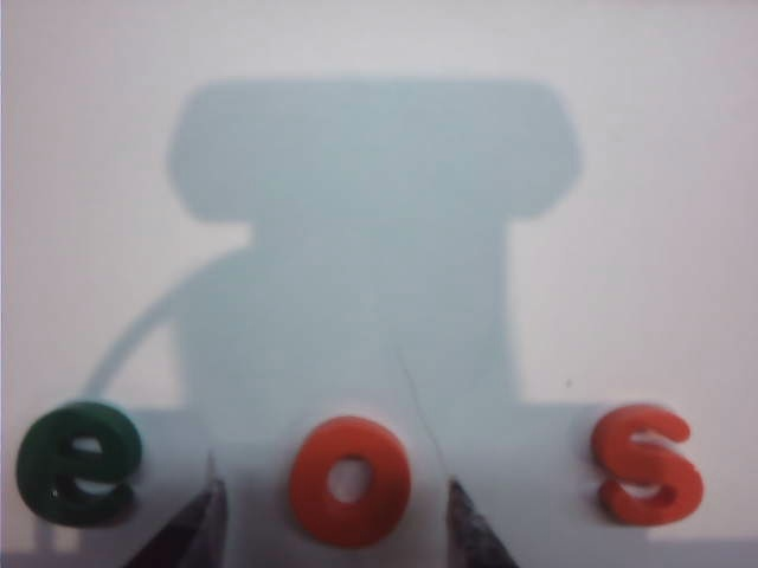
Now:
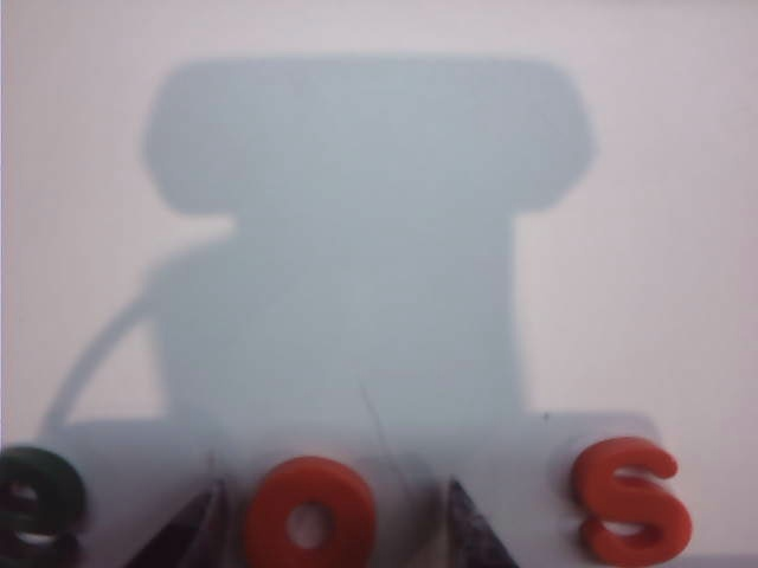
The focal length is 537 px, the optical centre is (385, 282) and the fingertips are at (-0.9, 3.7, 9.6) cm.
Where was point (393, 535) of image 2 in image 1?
[427, 488]
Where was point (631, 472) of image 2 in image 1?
[647, 436]
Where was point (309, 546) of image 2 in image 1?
[348, 499]
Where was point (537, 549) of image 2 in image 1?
[558, 512]
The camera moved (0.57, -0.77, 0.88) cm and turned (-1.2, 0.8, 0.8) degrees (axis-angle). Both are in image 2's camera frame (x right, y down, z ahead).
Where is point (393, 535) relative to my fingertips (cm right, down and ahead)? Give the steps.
In image 1: (427, 488)
Lens distortion: small
Without the rotation = (427, 488) rotated by (1.2, -0.8, -0.8) degrees = (422, 474)
Parallax in y = 474 - 535 = -61 px
Pixels from centre = 474 - 282 = 192 px
Depth = (focal length * move down - pixels from centre * move ahead) / parallax = (537 * (-0.77) - 192 * 0.88) / (-61) = (-413.49 - 168.96) / (-61) = -582.45 / (-61) = 9.5 cm
Right of the camera = (x - centre x) * depth / focal length = (393 - 385) * 9.5 / 537 = 0.1 cm
Down from the camera = (y - centre y) * depth / focal length = (535 - 282) * 9.5 / 537 = 4.5 cm
Offset = (right, down, depth) - fingertips = (0.1, 4.5, 9.5) - (-0.9, 3.7, 9.6) = (1.0, 0.8, -0.1) cm
Between the fingers? yes
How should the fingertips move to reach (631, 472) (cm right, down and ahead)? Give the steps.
In image 1: (647, 436)
Lens distortion: small
Without the rotation = (647, 436) rotated by (1.2, -0.8, -0.8) degrees = (638, 419)
Parallax in y = 419 - 472 = -53 px
Pixels from centre = 419 - 282 = 137 px
Depth = (focal length * move down - pixels from centre * move ahead) / parallax = (537 * (-0.77) - 137 * 0.88) / (-53) = (-413.49 - 120.56) / (-53) = -534.05 / (-53) = 10.1 cm
Right of the camera = (x - centre x) * depth / focal length = (631 - 385) * 10.1 / 537 = 4.6 cm
Down from the camera = (y - centre y) * depth / focal length = (472 - 282) * 10.1 / 537 = 3.6 cm
Offset = (right, down, depth) - fingertips = (4.6, 3.6, 10.1) - (-0.9, 3.7, 9.6) = (5.5, -0.1, 0.5) cm
Between the fingers? no
